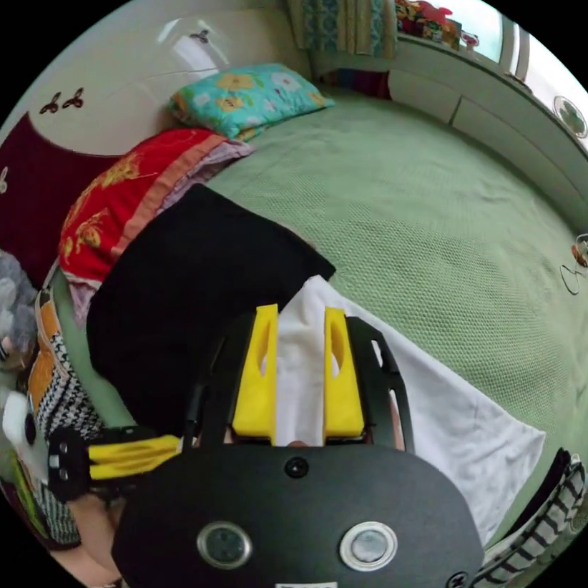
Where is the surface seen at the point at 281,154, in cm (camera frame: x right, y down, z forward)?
(-4.0, -40.9, 51.5)

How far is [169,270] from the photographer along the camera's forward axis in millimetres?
277

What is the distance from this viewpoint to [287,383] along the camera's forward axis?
0.228 meters

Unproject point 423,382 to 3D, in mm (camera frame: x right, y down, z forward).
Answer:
(177, 117, 221)

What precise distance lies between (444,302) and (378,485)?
1.054 feet

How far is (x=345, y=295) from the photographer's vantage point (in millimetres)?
291

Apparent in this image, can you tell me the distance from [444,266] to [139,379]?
0.522 meters

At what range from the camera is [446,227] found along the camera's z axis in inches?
12.95

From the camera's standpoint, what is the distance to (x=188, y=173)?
0.460 metres

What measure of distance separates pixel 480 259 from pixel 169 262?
56.2cm

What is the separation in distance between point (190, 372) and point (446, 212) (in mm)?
568

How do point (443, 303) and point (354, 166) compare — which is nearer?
point (443, 303)

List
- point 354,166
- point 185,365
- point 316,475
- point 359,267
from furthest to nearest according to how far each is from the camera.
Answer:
point 354,166
point 359,267
point 185,365
point 316,475

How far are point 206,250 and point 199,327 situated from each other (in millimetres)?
119

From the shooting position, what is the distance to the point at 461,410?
192mm

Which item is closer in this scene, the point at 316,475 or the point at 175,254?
the point at 316,475

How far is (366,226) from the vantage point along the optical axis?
34.9 cm

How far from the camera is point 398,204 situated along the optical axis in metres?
0.357

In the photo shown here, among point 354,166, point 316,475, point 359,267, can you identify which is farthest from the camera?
point 354,166

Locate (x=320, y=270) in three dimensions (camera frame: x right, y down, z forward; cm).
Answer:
(3.9, -3.6, 30.1)

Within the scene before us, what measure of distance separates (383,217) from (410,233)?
6.0 centimetres

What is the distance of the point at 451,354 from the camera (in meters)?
0.233

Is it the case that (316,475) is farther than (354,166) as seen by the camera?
No
